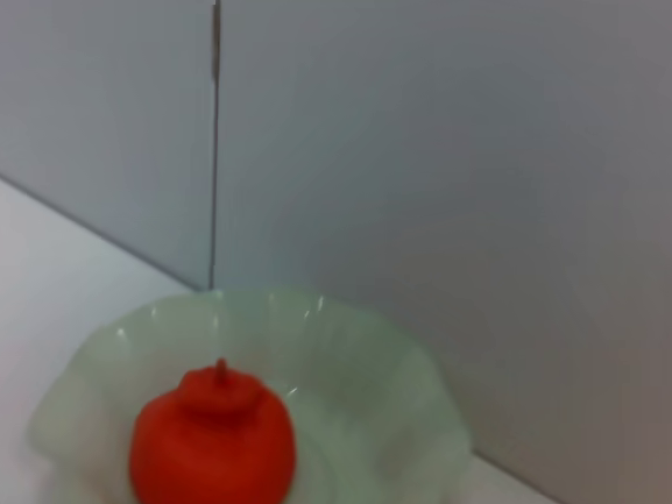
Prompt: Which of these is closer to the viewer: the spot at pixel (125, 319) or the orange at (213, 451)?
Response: Pretty sure it's the orange at (213, 451).

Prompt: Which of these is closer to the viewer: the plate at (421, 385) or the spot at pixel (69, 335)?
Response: Pretty sure it's the plate at (421, 385).

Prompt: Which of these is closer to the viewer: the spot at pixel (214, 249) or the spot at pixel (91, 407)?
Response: Pretty sure it's the spot at pixel (91, 407).

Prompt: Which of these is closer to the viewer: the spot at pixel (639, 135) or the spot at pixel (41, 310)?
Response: Pretty sure it's the spot at pixel (639, 135).

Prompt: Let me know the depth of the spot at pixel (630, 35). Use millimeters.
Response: Approximately 295 mm.

